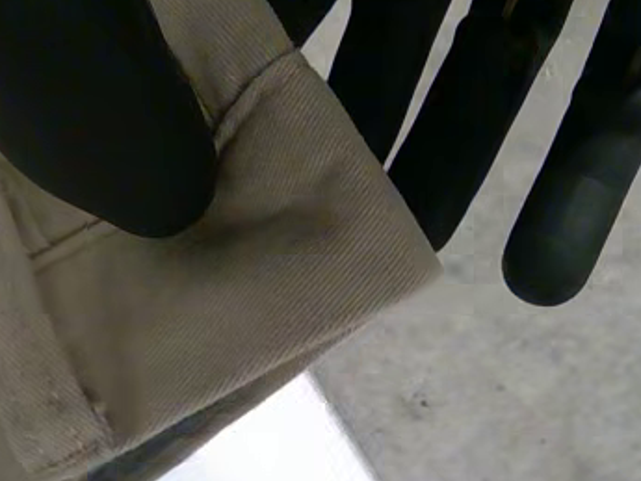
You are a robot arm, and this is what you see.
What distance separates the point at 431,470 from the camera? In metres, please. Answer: 0.631 metres or so.
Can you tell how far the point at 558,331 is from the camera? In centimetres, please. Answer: Depth: 58.3 centimetres.
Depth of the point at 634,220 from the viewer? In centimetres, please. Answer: I'd say 55.7 centimetres.
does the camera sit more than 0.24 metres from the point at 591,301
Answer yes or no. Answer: Yes
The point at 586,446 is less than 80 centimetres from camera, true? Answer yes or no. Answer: Yes
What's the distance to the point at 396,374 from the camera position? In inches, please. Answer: That's 25.6 inches.
